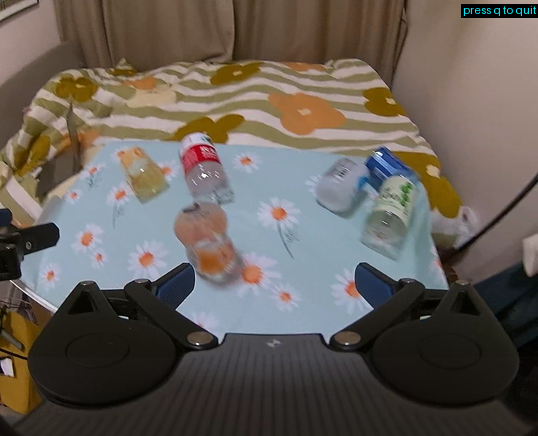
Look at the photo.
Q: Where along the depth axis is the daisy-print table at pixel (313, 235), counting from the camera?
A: Roughly 34.7 cm.
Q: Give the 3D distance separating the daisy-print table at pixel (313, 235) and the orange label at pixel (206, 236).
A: The distance is about 15.9 cm.
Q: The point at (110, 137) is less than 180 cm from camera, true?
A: yes
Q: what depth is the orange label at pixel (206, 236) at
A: Estimated at 24.6 cm.
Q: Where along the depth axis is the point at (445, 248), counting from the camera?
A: Depth: 53.2 cm.
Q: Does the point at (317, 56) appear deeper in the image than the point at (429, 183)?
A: yes
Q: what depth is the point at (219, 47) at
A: Roughly 118.2 cm.
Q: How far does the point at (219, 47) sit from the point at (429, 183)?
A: Around 127.7 cm, point to point.
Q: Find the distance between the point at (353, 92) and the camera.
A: That's 99.3 cm.
